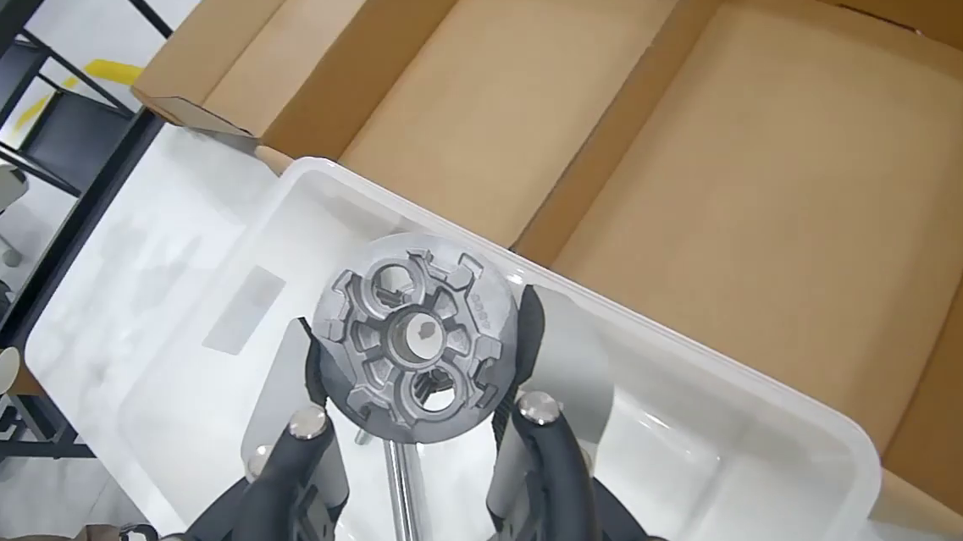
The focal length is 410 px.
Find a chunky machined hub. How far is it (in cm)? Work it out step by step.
Location: (417, 328)
Edges: (414, 234), (414, 442)
Size in the image = 442 − 234 = 208 px
Real size ≈ 5.6 cm
Distance = focal length × real size / size in the image = 410 × 5.6 / 208 = 11.0 cm
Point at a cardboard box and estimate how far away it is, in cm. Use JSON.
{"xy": [718, 107], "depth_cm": 27.1}
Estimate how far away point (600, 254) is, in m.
0.272
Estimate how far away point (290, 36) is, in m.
0.423
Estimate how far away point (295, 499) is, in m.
0.072
